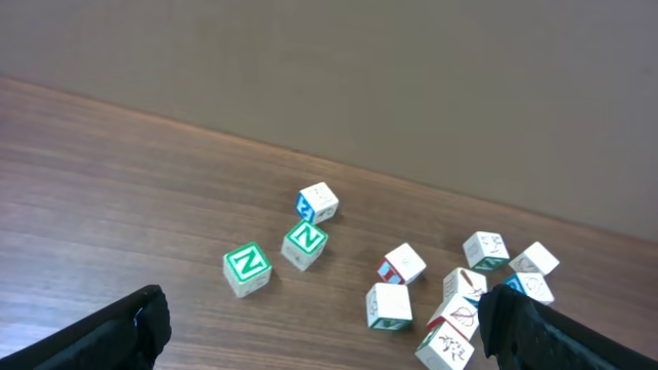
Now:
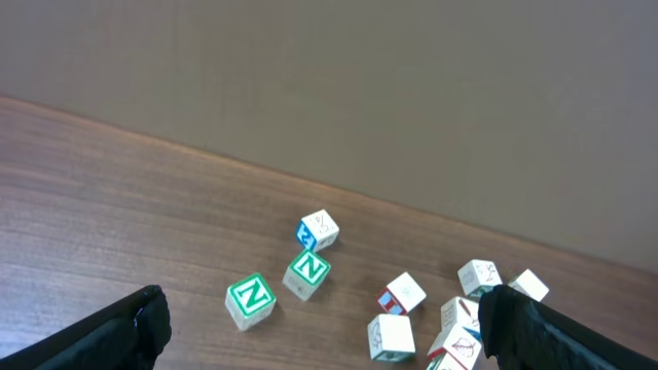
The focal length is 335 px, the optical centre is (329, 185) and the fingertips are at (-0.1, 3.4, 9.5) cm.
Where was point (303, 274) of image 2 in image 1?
[300, 244]
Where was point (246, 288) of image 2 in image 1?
[242, 255]
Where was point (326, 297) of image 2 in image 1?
[324, 267]
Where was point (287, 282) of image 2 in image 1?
[285, 252]
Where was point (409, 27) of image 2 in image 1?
out of view
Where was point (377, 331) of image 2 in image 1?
[373, 299]
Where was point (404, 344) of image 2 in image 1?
[401, 312]
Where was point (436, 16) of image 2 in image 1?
out of view
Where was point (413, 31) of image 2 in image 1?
out of view
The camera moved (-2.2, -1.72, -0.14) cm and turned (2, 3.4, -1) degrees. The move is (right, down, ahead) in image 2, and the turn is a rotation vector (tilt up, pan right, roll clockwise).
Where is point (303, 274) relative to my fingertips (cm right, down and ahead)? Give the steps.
Same point in image 1: (300, 244)
Lens distortion: small
Without the rotation = (300, 244) rotated by (-2, -3.4, 1) degrees = (278, 256)
Shift in x = 278 - 303 = -25 px
Pixels from centre = 278 - 329 = -51 px
Depth = (focal length * move right - pixels from centre * move ahead) / shift = (335 * (-2.2) - (-51) * (-0.14)) / (-25) = (-737 - 7.14) / (-25) = -744.14 / (-25) = 29.8 cm
Right of the camera = (x - centre x) * depth / focal length = (303 - 329) * 29.8 / 335 = -2.3 cm
Down from the camera = (y - centre y) * depth / focal length = (274 - 185) * 29.8 / 335 = 7.9 cm
From the fingertips = (right, down, depth) - fingertips = (-2.3, 7.9, 29.8) - (-0.1, 3.4, 9.5) = (-2.2, 4.5, 20.3) cm
Would closing now pinch that exact spot? no
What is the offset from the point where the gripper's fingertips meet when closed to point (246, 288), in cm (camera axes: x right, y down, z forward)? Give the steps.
Same point in image 1: (242, 255)
Lens distortion: small
Without the rotation = (242, 255) rotated by (-2, -3.4, 1) degrees = (218, 267)
Shift in x = 218 - 246 = -28 px
Pixels from centre = 218 - 329 = -111 px
Depth = (focal length * move right - pixels from centre * move ahead) / shift = (335 * (-2.2) - (-111) * (-0.14)) / (-28) = (-737 - 15.54) / (-28) = -752.54 / (-28) = 26.9 cm
Right of the camera = (x - centre x) * depth / focal length = (246 - 329) * 26.9 / 335 = -6.7 cm
Down from the camera = (y - centre y) * depth / focal length = (288 - 185) * 26.9 / 335 = 8.3 cm
From the fingertips = (right, down, depth) - fingertips = (-6.7, 8.3, 26.9) - (-0.1, 3.4, 9.5) = (-6.6, 4.9, 17.4) cm
Would closing now pinch that exact spot? no
